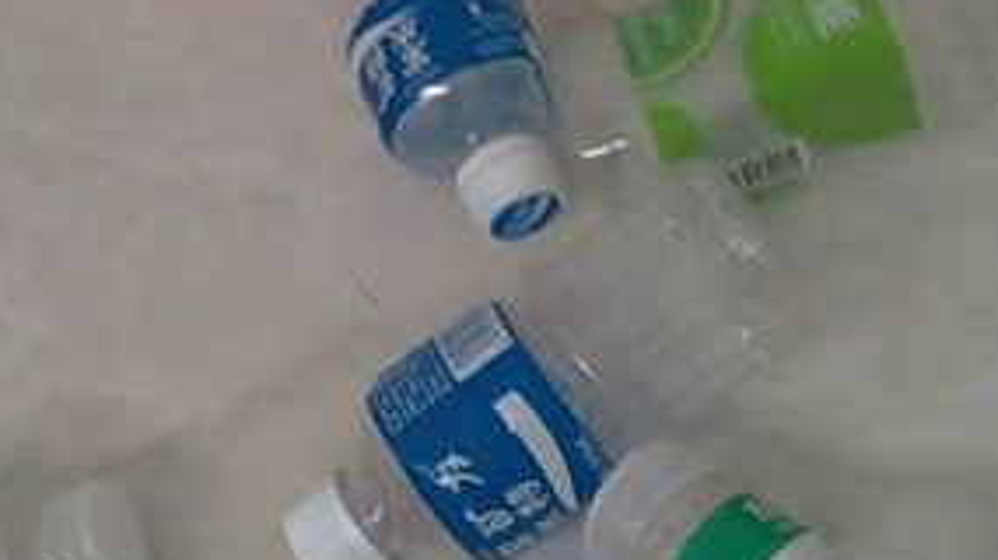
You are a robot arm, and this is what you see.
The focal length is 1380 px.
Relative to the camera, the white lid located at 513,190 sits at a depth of 432 millimetres.
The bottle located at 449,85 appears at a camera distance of 441 millimetres.
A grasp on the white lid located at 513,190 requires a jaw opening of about 30 millimetres.
